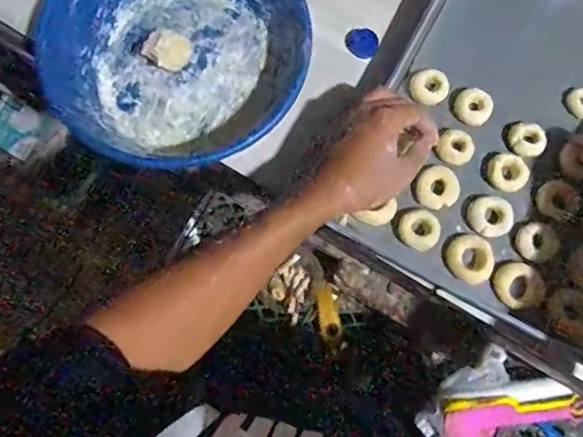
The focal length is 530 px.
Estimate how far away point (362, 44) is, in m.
0.583
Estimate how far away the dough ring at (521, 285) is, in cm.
53.3
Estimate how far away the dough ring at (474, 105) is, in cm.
56.5
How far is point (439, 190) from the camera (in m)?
0.544
